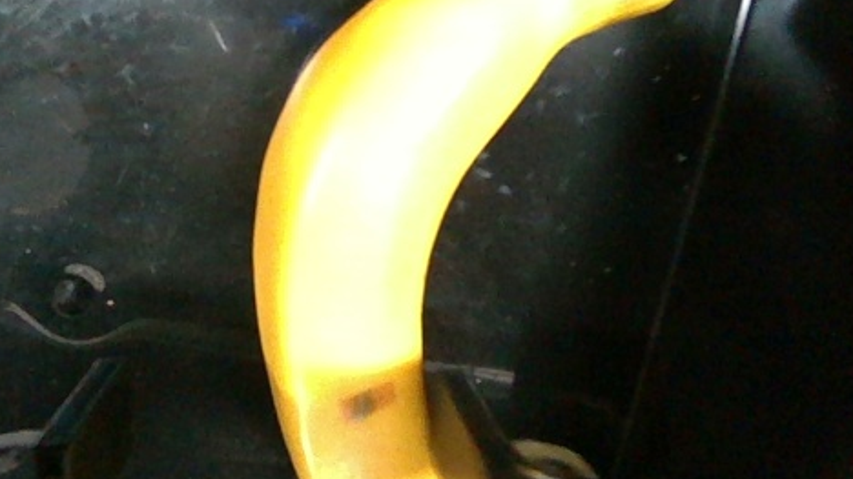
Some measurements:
is there a yellow banana here
Return JSON.
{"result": true}
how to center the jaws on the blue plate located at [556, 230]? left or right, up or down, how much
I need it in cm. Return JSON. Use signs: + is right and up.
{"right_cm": null, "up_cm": null}
